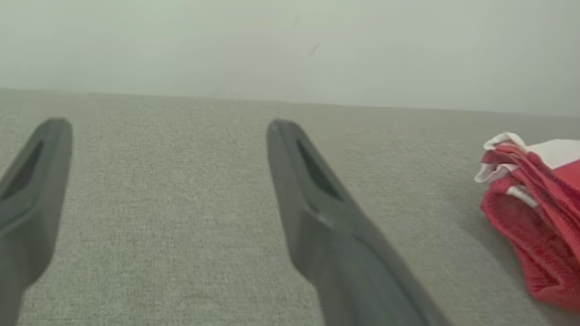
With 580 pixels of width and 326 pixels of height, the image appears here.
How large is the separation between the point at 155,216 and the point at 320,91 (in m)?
0.451

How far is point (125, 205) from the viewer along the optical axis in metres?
0.292

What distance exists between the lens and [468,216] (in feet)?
1.227

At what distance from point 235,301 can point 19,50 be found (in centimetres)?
46.3

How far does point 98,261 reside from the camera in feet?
0.824

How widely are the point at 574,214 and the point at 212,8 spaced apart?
43.3cm

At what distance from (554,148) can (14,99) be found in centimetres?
41.0

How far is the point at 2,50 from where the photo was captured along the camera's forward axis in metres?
0.530

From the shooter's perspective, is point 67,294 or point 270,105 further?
point 270,105

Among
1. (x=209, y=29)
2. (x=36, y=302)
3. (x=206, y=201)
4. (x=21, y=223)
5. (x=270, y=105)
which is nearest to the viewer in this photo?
(x=21, y=223)

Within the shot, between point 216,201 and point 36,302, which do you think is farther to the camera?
point 216,201

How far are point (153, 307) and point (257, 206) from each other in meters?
0.105

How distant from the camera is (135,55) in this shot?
0.592 metres

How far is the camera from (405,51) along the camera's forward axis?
2.341 feet

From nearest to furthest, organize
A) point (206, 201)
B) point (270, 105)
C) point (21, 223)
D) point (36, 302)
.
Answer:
point (21, 223), point (36, 302), point (206, 201), point (270, 105)

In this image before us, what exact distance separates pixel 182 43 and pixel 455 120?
31.9cm

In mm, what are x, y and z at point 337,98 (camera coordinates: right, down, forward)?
(64, -92, 716)

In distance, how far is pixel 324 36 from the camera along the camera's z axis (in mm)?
665

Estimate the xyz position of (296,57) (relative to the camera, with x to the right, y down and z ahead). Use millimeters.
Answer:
(8, -141, 667)

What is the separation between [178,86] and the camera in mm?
631

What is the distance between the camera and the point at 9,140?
323mm

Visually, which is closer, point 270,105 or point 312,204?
point 312,204

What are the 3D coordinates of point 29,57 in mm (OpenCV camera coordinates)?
(-321, -132, 547)
